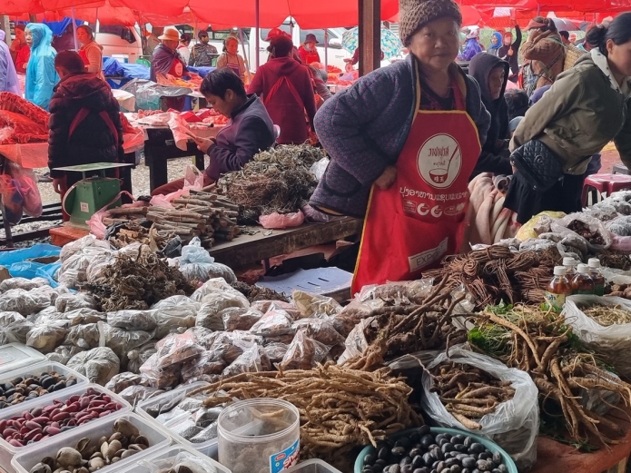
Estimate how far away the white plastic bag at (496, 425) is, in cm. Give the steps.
Edge pixels: (424, 369), (538, 433)
Physical size ≈ 32.5 cm
Size in pixels = √((538 − 424)² + (433 − 369)²) = 131 px
Focal length ≈ 650 px
Distance = focal length × physical size / size in pixels = 650 × 32.5 / 131 = 161.3 cm
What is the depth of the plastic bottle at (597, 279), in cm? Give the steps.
Edge pixels: (593, 258), (601, 295)
Physical size ≈ 14.1 cm
Size in pixels = √((601 − 593)² + (295 − 258)²) = 38 px
Distance = focal length × physical size / size in pixels = 650 × 14.1 / 38 = 241.2 cm
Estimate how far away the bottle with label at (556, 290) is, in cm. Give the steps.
Edge pixels: (565, 266), (551, 307)
Physical size ≈ 15.3 cm
Size in pixels = √((565 − 551)² + (307 − 266)²) = 43 px
Distance = focal length × physical size / size in pixels = 650 × 15.3 / 43 = 231.3 cm
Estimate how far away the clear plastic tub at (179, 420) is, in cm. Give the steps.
Edge pixels: (137, 406), (217, 454)
Physical size ≈ 26.3 cm
Size in pixels = √((217 − 137)² + (454 − 406)²) = 93 px
Distance = focal length × physical size / size in pixels = 650 × 26.3 / 93 = 183.8 cm
